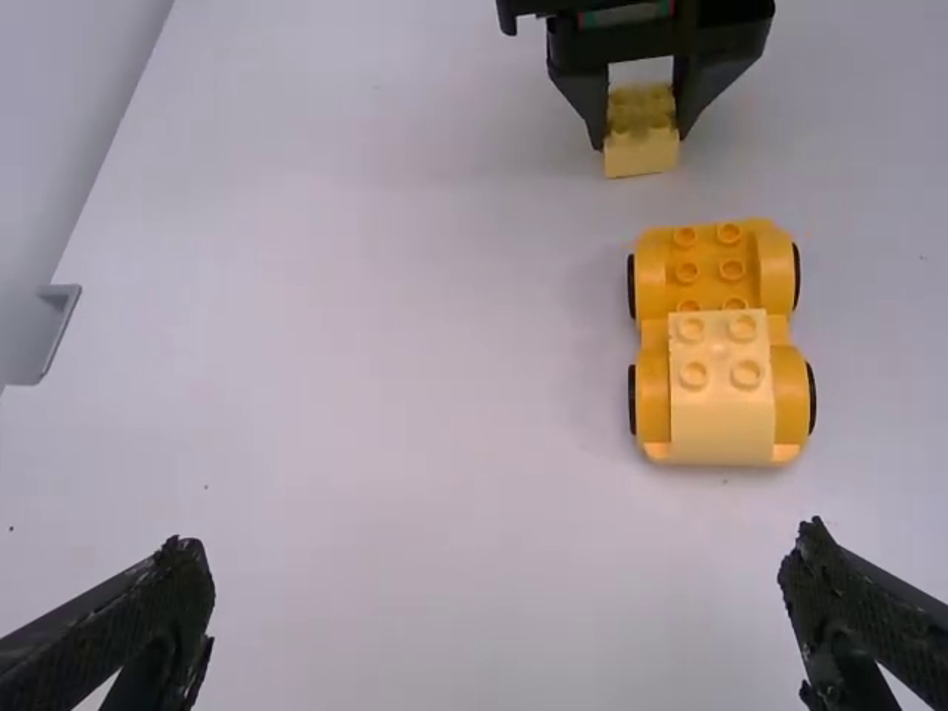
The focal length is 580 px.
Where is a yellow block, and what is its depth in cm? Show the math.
Pixel: (640, 132)
Edge pixels: (636, 84), (643, 174)
Span in the image = sqrt((643 - 636)^2 + (174 - 84)^2) = 90 px
Physical span: about 3.9 cm
Depth = focal length * physical span / span in the image = 580 * 3.9 / 90 = 25.1 cm
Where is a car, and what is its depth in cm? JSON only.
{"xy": [719, 345], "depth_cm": 19.0}
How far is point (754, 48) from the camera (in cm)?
19.5
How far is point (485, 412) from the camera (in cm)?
24.7
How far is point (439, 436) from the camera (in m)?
0.25
